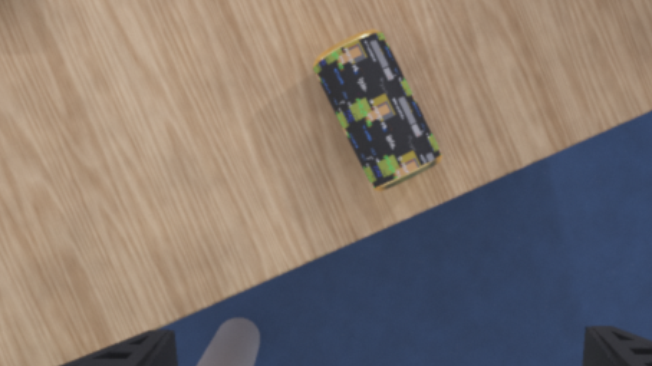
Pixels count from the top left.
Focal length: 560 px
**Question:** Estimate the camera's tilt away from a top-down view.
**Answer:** roughly 3 degrees

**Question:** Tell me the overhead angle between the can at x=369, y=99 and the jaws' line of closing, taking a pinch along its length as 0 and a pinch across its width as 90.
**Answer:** roughly 64 degrees

